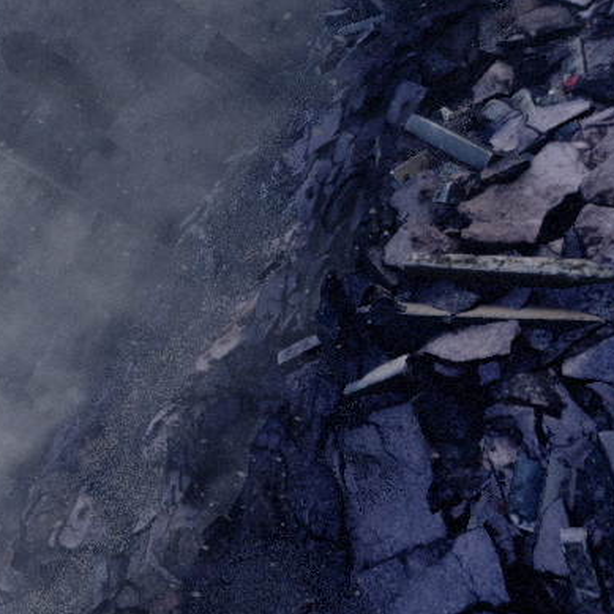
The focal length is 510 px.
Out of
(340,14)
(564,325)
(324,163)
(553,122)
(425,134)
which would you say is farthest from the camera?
(340,14)

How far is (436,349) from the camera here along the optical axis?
14.6 feet

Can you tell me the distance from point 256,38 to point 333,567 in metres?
10.6

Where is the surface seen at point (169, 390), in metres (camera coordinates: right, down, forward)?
(-2.26, 1.32, 8.19)

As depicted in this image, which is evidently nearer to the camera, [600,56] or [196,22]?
[600,56]

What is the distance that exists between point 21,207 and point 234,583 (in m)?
8.26

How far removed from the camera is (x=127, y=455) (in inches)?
310

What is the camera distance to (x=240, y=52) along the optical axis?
9.55m

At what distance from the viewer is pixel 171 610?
5614 millimetres

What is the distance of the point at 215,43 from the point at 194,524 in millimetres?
8360

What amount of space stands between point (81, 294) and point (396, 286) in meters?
8.37

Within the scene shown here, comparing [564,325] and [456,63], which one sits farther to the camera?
[456,63]

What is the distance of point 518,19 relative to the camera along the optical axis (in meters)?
5.88

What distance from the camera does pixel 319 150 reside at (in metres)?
8.05

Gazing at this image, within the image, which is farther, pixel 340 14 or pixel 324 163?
pixel 340 14

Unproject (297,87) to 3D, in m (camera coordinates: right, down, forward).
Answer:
(-0.20, -4.32, 9.49)

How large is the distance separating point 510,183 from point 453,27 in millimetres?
2736

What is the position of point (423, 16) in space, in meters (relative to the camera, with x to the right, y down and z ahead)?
(1.55, -3.92, 6.62)

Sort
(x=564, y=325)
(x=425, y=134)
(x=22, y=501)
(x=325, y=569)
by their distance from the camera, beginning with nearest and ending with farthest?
1. (x=564, y=325)
2. (x=325, y=569)
3. (x=425, y=134)
4. (x=22, y=501)

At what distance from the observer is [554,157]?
16.1 ft

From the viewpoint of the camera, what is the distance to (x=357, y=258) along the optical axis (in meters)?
5.60

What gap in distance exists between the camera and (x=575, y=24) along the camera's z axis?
5398mm

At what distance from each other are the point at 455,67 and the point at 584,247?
2.97 m
